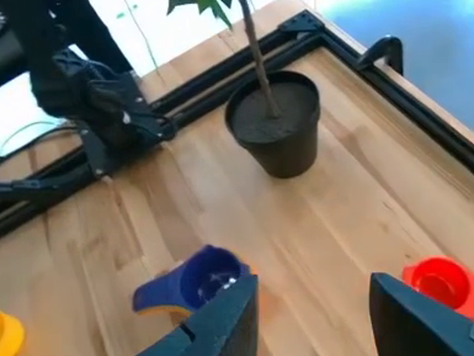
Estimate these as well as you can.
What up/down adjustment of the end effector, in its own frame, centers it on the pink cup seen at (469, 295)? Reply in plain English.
The TCP, moving up or down in the gripper's frame to center on the pink cup seen at (469, 295), needs to go 0.149 m down.
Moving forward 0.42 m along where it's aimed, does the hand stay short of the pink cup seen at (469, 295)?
no
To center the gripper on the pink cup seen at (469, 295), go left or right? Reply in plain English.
For alignment with the pink cup seen at (469, 295), the direction of travel is right.
